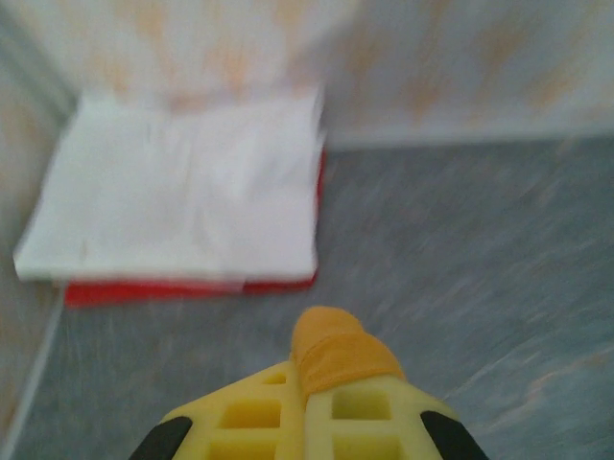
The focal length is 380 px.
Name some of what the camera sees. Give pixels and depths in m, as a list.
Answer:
- white t-shirt [183,193]: 0.373 m
- red t-shirt [174,289]: 0.377 m

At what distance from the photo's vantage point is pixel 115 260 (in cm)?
35.1

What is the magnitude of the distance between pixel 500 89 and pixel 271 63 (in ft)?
0.862

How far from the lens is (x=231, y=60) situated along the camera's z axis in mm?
412

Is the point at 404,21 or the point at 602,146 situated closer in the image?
the point at 404,21

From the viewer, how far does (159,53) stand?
40.7cm

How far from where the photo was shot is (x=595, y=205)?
0.383 m

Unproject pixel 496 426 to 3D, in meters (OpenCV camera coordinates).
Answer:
(0.156, 0.158, 0.300)

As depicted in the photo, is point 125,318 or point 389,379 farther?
point 125,318

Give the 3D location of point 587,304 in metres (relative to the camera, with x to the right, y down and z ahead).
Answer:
(0.257, 0.066, 0.337)

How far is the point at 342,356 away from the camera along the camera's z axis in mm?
76

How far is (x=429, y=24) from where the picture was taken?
0.368 meters

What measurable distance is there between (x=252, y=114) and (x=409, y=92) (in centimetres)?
18.4

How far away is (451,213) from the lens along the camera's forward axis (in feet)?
1.307

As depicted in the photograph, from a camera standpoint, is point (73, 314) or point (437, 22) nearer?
point (437, 22)

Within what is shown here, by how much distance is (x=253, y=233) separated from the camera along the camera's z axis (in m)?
0.361

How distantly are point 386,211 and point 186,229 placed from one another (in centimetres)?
20.8

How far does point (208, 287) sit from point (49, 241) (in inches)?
6.59
